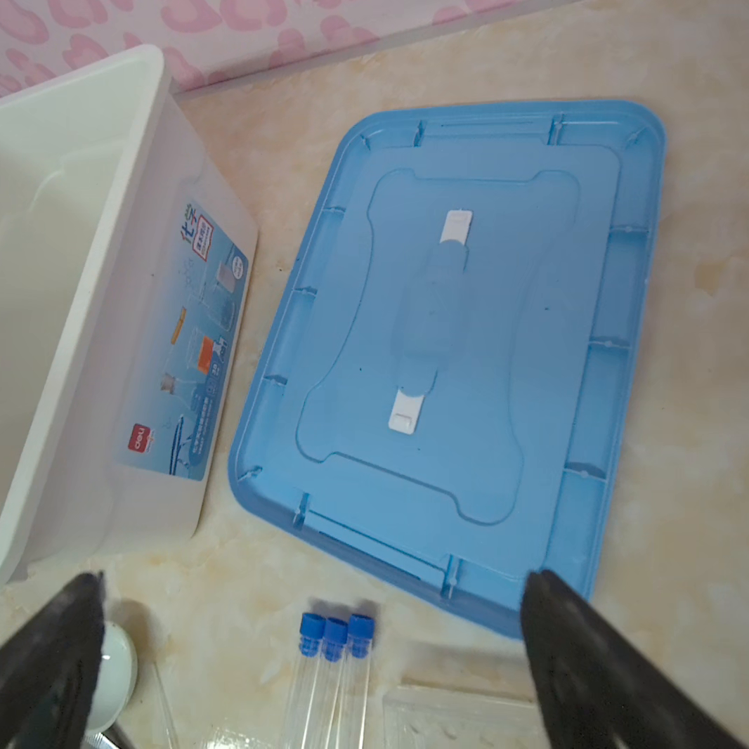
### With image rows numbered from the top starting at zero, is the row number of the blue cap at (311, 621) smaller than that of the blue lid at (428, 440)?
no

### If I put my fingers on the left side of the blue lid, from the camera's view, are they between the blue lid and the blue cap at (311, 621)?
yes

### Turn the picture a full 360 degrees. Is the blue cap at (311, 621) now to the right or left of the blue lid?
left

